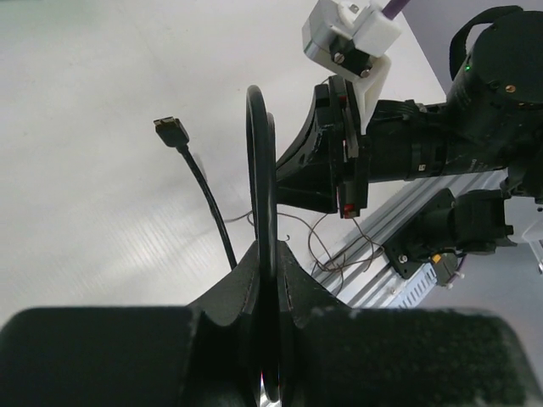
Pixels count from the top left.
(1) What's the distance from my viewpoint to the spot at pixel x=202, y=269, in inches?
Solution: 15.7 inches
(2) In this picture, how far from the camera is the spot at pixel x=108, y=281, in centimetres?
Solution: 35.3 centimetres
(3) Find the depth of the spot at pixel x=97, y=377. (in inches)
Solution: 1.2 inches
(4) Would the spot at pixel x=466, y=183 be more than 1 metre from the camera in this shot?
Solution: no
